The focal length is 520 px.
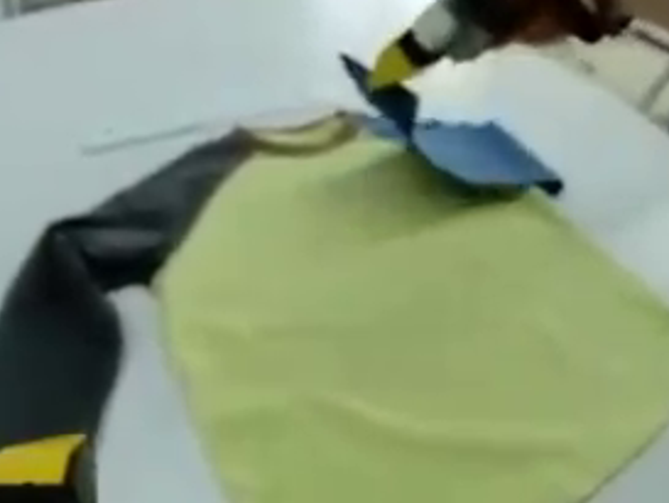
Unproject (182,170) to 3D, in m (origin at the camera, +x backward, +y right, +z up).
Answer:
(-0.449, -0.137, 0.071)

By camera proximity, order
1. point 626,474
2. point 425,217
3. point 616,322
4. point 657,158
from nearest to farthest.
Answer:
1. point 626,474
2. point 616,322
3. point 425,217
4. point 657,158

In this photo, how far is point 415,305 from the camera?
0.353 metres

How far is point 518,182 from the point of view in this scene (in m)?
0.472

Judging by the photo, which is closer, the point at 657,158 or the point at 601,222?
the point at 601,222

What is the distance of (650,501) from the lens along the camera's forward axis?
241mm

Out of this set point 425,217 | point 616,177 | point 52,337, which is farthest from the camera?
point 616,177

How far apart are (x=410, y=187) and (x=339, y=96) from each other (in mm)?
193

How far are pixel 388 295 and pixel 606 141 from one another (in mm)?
415

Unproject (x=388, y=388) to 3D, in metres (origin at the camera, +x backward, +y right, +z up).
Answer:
(-0.301, 0.031, -0.082)

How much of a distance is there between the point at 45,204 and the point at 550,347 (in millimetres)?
420

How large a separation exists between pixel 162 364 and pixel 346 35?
622mm

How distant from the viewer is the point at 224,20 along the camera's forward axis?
779 mm

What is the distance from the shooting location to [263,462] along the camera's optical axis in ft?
0.855

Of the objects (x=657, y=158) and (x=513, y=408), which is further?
(x=657, y=158)

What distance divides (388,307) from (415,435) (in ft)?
0.321

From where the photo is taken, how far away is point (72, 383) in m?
0.279

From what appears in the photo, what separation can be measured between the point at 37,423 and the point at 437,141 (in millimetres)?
441

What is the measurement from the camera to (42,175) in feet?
1.426

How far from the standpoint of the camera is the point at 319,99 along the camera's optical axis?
582 millimetres

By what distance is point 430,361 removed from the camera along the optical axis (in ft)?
1.041

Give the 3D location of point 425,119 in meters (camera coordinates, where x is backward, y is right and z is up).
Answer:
(-0.565, 0.100, 0.149)
